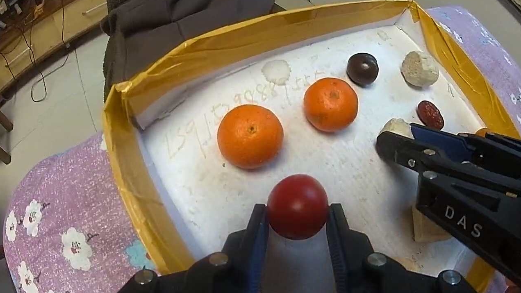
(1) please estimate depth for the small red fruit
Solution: 10.6 cm
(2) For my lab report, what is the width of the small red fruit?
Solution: 2.7 cm
